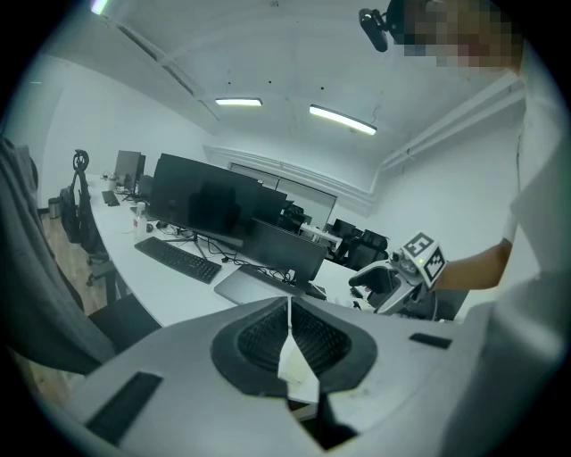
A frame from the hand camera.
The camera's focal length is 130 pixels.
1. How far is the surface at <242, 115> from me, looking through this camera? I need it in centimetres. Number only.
334.3
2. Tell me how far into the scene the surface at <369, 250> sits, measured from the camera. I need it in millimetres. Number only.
1417
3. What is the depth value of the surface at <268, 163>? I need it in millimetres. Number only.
3399
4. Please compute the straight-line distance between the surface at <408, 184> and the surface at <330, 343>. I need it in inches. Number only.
126.7
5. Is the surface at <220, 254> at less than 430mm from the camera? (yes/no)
No.
